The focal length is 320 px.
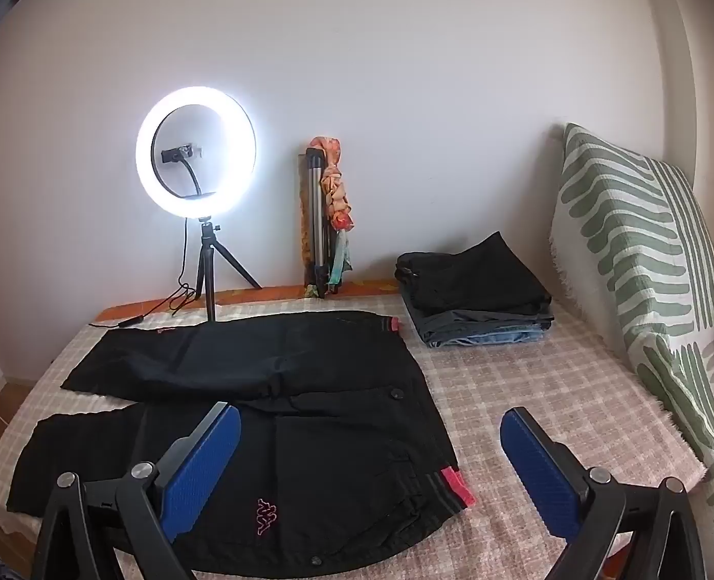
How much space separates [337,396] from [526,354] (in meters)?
0.311

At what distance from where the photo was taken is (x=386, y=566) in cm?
19.4

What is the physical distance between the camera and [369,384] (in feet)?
1.306

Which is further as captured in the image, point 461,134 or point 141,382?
point 461,134

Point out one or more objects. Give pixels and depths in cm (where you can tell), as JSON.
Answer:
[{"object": "green-striped pillow", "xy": [646, 275]}, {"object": "pink logo", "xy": [266, 516], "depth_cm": 23.6}, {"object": "bed", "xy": [544, 367], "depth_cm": 42.0}, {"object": "folded tripod", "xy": [316, 219], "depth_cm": 60.0}]

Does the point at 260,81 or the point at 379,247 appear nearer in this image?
the point at 260,81

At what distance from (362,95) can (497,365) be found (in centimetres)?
54.9

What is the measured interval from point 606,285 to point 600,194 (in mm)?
192

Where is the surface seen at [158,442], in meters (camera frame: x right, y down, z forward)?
(-0.253, 0.185, 0.307)

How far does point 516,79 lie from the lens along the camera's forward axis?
0.519 m

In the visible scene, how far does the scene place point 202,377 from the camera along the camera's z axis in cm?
41.2

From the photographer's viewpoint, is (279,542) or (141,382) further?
(141,382)

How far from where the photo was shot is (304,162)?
59.6cm

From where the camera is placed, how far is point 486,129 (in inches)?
22.94

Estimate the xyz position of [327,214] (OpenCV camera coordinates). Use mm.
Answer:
(-58, -146, 596)

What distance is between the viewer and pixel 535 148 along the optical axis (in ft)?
1.972

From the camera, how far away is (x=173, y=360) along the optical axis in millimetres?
463

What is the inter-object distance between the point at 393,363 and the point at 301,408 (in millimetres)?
146
